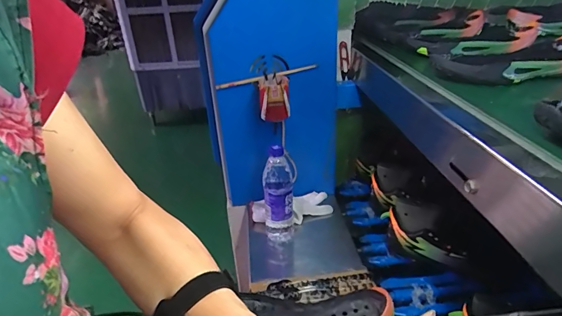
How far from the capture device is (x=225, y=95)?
908mm

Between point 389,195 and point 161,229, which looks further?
point 389,195

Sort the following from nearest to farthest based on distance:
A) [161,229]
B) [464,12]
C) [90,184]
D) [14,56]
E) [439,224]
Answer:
[14,56], [90,184], [161,229], [439,224], [464,12]

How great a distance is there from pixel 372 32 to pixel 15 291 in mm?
907

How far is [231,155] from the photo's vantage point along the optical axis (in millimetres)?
982

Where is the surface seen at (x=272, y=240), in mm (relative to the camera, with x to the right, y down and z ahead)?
(-18, 185, 850)

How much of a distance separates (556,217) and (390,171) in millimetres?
482

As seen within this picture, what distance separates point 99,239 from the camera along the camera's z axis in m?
0.354

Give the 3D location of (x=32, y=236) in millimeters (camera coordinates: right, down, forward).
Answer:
(-129, 40, 199)

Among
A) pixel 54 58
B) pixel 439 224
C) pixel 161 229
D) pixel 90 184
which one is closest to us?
pixel 54 58

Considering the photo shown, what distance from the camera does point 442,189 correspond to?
83.1cm

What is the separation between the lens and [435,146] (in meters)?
0.512

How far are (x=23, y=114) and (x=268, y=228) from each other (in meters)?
0.693

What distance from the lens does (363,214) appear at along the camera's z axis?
0.974 m

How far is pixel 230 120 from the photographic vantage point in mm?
945

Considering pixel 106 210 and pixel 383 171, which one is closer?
pixel 106 210

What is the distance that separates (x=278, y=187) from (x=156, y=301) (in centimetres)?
49.9

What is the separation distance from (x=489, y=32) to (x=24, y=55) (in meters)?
1.094

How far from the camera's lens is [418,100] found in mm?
559

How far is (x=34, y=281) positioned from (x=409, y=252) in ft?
2.415

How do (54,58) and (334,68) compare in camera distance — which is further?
(334,68)

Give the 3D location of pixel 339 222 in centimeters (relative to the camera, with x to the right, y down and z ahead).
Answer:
(14.5, 15.8, 92.9)

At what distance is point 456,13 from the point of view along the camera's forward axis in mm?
890
